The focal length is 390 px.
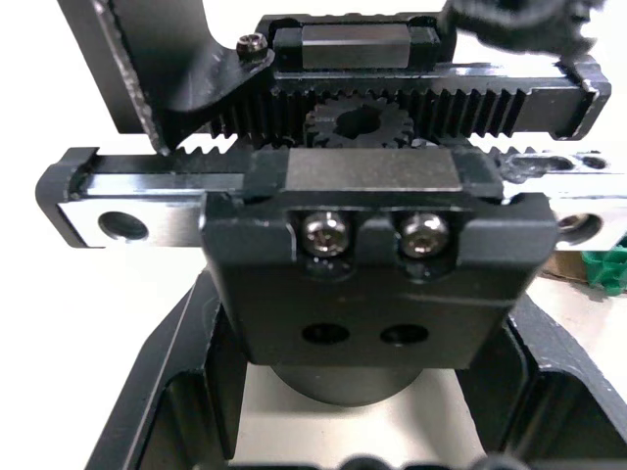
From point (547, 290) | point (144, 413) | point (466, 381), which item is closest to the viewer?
point (144, 413)

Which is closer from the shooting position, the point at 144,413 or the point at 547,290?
the point at 144,413

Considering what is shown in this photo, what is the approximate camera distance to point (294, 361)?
0.185 feet

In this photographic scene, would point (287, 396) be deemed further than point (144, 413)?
Yes

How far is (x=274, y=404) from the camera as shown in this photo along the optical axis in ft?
0.291

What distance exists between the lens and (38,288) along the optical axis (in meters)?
0.114

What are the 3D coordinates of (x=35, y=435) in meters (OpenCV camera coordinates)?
(-0.063, 0.047, 0.087)

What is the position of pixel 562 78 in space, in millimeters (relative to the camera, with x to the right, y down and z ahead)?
(43, -26, 65)

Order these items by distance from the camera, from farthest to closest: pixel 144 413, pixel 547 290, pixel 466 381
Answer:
pixel 547 290 → pixel 466 381 → pixel 144 413

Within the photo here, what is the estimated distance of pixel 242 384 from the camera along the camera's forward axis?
0.075 metres

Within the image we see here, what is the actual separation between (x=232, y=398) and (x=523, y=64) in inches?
3.09

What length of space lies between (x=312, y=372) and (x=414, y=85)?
55mm

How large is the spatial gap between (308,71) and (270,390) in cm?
7.0

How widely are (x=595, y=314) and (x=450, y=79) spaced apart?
7.9 cm

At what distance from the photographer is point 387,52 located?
6.4cm

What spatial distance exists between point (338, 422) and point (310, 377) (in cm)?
2.0

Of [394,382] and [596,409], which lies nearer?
[596,409]

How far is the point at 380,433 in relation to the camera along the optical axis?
3.32 inches

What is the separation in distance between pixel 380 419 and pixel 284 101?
2.79 inches

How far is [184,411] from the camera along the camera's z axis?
0.058m

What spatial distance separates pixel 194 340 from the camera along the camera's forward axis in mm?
61

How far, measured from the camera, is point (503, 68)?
0.066 meters

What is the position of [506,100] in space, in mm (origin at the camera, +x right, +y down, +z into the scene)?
(32, -21, 62)
